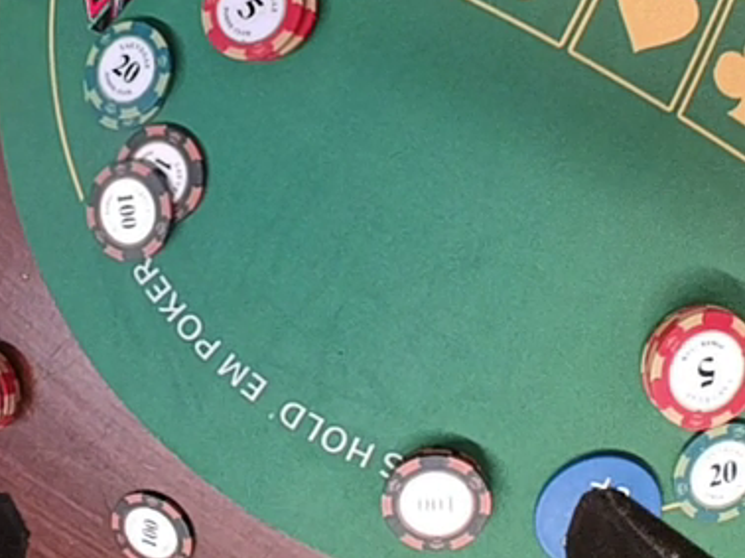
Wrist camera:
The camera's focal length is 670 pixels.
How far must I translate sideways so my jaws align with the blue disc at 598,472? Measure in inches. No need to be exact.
Probably 4 inches to the right.

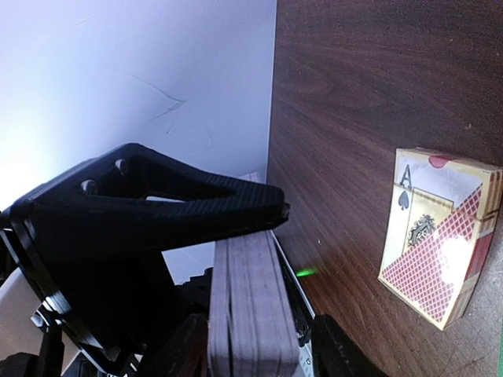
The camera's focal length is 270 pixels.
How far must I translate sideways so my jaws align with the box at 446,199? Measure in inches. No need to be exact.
Probably 4 inches to the right.

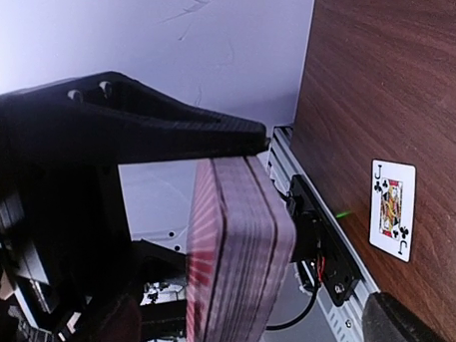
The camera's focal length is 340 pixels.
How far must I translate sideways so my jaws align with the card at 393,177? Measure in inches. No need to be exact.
Probably 5 inches to the right.

